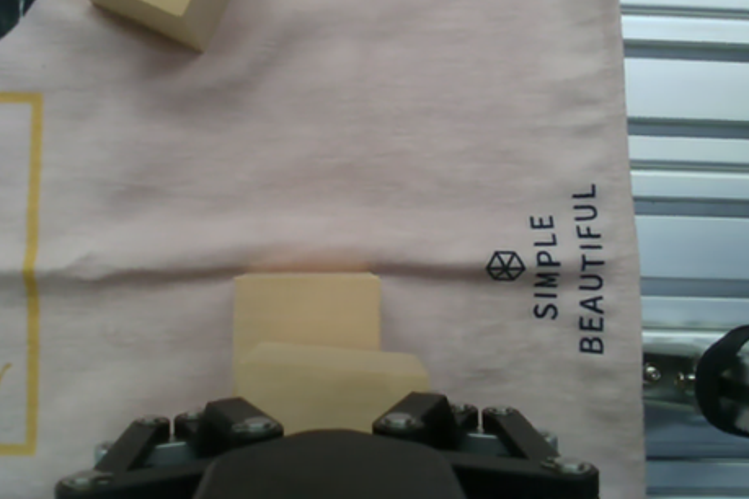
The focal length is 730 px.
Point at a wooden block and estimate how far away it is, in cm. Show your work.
Position in the image: (312, 310)
Endpoints: (233, 318), (378, 316)
Size in pixels = √((378 − 233)² + (318 − 316)²) = 145 px
Real size ≈ 5.9 cm
Depth = focal length × real size / size in pixels = 730 × 5.9 / 145 = 29.7 cm
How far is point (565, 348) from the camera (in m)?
0.359
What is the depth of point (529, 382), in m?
0.358
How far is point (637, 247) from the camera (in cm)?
35.9
